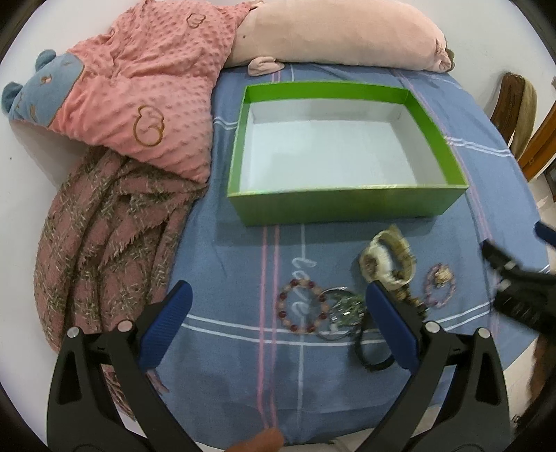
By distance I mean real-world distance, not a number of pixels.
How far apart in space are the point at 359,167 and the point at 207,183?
21.5 centimetres

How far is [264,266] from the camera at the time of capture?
237mm

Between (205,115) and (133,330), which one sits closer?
(133,330)

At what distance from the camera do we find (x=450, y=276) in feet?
0.665

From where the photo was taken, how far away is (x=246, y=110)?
0.912ft

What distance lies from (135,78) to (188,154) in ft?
0.574

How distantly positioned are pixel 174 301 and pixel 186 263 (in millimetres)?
169

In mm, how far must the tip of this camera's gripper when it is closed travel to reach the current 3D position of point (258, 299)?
107

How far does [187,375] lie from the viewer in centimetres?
18.5

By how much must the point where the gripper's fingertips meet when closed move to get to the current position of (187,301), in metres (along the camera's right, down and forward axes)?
(-0.048, 0.008, -0.030)

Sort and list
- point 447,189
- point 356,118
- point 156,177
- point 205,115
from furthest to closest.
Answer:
1. point 356,118
2. point 205,115
3. point 156,177
4. point 447,189

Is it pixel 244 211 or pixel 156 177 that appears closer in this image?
pixel 244 211

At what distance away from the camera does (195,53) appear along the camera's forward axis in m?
0.289

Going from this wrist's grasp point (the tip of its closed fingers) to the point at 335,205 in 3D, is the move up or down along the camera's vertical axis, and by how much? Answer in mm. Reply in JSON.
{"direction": "up", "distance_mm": 51}

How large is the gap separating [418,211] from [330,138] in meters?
0.168

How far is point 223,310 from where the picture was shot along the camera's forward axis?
219 mm

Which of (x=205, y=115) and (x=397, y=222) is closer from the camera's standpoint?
(x=397, y=222)

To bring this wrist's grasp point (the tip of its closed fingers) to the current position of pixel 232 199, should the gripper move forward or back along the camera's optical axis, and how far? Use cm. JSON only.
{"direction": "forward", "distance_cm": 6.8}

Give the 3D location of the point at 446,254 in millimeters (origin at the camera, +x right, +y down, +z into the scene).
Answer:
(227, 44, 220)

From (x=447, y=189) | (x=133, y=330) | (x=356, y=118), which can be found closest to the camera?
(x=133, y=330)

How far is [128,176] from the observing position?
217 millimetres

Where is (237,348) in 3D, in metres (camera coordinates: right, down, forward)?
(-0.043, 0.138, 0.200)

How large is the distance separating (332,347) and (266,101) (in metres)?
0.348

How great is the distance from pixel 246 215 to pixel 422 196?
0.637 feet

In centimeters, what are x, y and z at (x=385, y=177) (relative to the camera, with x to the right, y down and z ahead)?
(15.0, -6.1, 26.8)

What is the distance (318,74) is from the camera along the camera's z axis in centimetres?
39.3

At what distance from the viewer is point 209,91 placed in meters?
0.340
